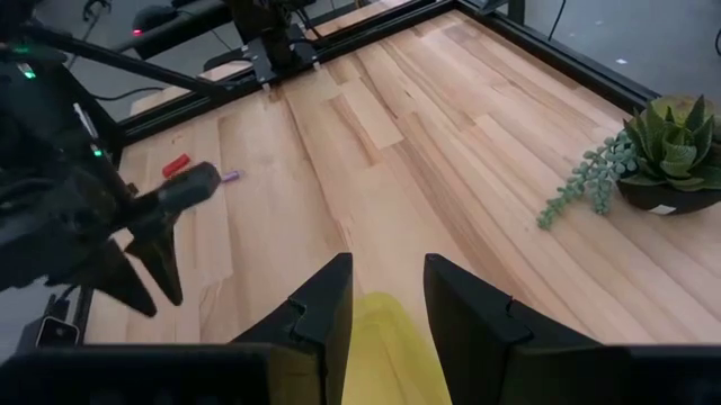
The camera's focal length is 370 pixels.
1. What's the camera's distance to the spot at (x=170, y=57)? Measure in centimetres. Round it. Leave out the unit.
101
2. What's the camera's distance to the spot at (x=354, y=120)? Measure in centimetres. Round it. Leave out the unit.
58
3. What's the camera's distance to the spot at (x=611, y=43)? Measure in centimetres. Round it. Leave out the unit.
200
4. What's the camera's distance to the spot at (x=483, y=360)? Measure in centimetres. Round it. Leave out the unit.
7
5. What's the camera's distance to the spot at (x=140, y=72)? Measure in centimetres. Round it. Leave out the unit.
64
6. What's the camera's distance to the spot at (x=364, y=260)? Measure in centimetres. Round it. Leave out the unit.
41
